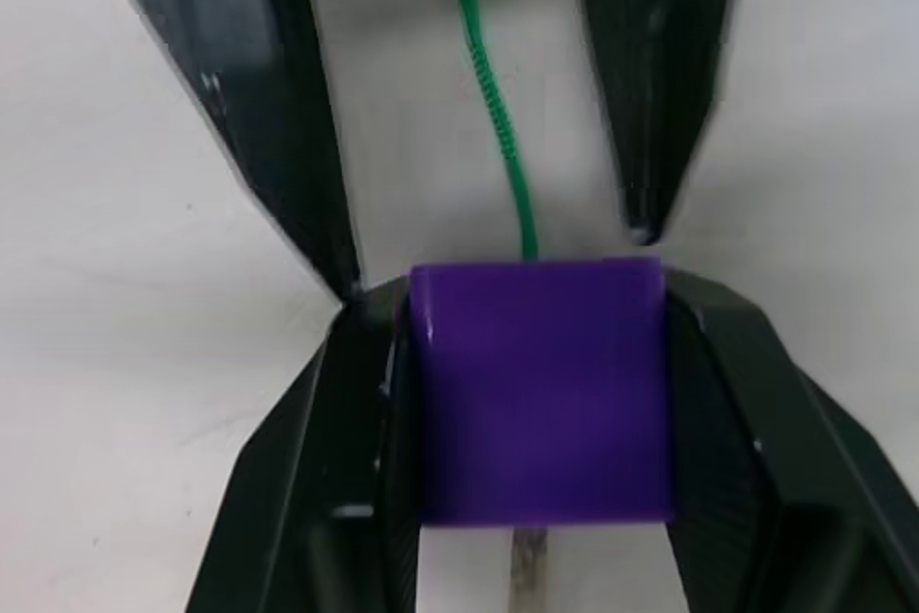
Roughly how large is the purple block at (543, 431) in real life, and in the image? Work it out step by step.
True size ≈ 2.8 cm
Edge pixels: (536, 265), (547, 525)
Apparent size = √((547 − 536)² + (525 − 265)²) = 260 px
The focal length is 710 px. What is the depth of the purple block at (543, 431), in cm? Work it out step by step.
Distance from the camera = focal length × true size ÷ apparent size = 710 × 2.8 ÷ 260 = 7.6 cm
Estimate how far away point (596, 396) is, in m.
0.076
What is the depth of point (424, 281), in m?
0.079
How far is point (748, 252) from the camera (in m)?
0.101
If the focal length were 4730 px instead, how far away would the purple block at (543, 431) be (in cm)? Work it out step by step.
Distance from the camera = focal length × true size ÷ apparent size = 4730 × 2.8 ÷ 260 = 50.9 cm
